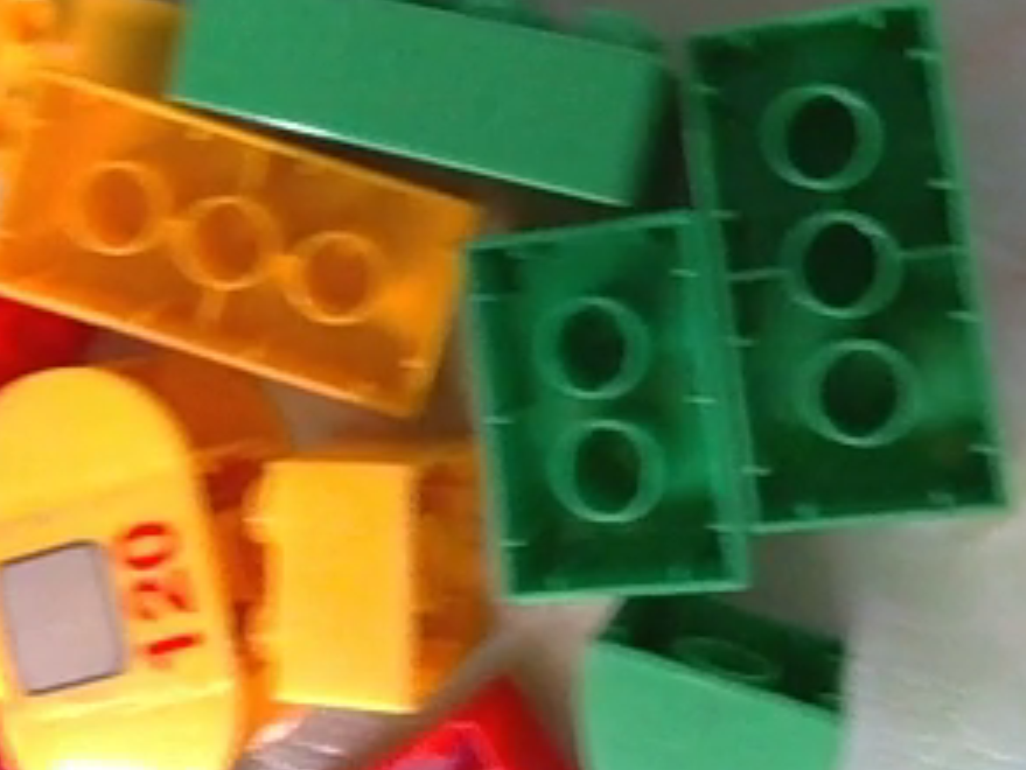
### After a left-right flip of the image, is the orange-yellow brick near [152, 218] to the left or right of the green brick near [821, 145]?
Right

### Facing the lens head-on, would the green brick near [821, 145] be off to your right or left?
Left

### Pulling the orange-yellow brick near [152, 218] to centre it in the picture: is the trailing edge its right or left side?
Left

